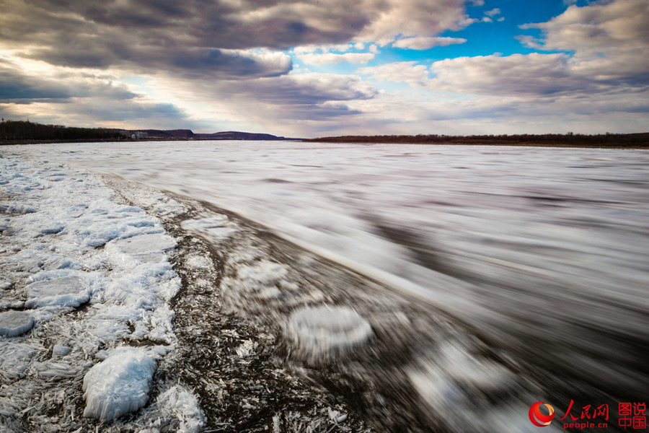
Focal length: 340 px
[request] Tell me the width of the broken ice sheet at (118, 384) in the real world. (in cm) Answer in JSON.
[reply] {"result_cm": 29.3}
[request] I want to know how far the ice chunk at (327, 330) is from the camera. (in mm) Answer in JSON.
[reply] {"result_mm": 2172}
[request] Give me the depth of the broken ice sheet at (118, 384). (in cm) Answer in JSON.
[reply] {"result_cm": 162.0}
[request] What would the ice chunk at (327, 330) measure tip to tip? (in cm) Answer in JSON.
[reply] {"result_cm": 55.3}
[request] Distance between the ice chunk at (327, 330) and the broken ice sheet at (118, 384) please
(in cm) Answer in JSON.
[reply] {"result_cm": 114.1}
